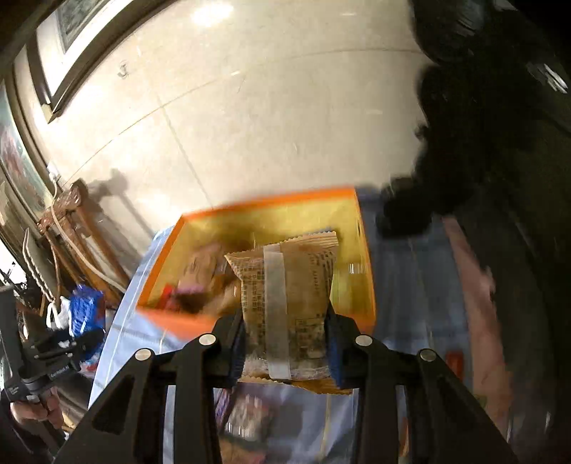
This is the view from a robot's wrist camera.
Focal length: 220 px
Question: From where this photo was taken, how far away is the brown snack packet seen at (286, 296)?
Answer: Maybe 3.7 in.

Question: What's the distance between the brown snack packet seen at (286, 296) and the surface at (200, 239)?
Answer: Approximately 15.8 in.

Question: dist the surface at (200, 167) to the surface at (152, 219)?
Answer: Somewhere around 11.1 in.

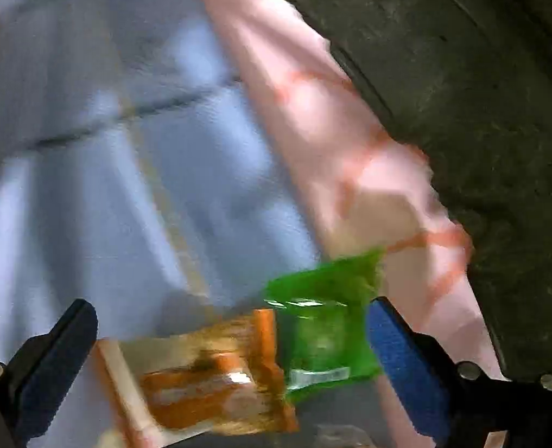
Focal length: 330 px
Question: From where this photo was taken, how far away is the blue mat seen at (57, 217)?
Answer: Maybe 6.3 in.

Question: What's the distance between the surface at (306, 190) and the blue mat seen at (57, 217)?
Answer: Approximately 5.9 in.

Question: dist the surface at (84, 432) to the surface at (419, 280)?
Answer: Somewhere around 8.6 in.

